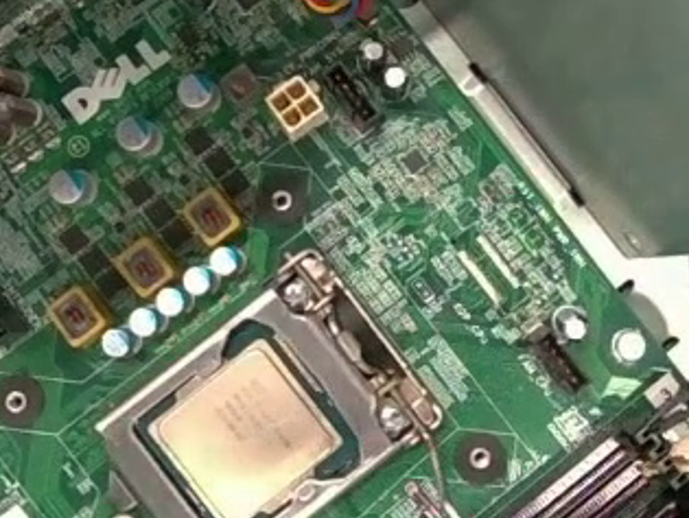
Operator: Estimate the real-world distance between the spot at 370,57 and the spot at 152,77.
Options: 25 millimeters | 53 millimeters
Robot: 53 millimeters
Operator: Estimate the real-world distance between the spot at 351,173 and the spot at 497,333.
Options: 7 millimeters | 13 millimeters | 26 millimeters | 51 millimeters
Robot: 51 millimeters
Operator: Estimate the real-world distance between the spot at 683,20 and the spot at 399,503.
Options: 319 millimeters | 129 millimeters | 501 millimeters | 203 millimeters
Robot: 129 millimeters
